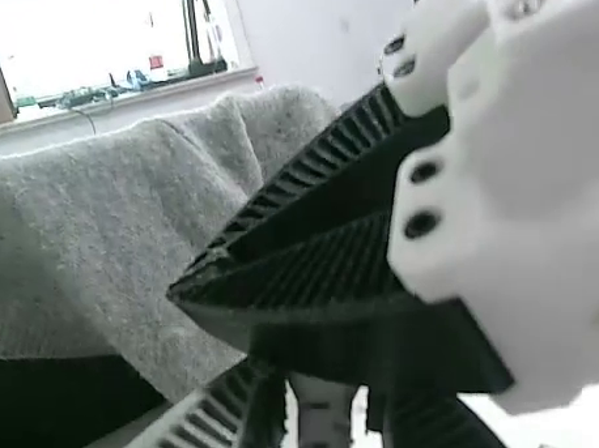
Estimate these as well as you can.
From where the picture was taken, point (249, 60) is about 3.738 m away.
Out of point (544, 440) and point (149, 401), the one further from the camera is point (149, 401).
From the lens, point (68, 333) is about 0.410 m away.
